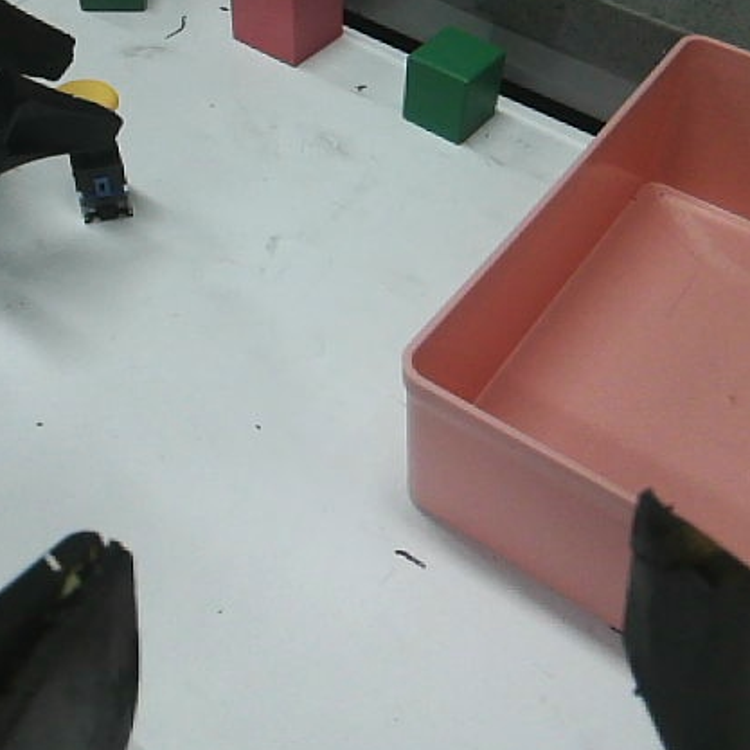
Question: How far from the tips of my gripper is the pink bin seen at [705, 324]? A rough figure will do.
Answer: About 0.44 meters.

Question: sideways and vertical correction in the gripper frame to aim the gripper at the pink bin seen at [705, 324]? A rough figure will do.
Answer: Right: 0.19 meters and down: 0.09 meters.

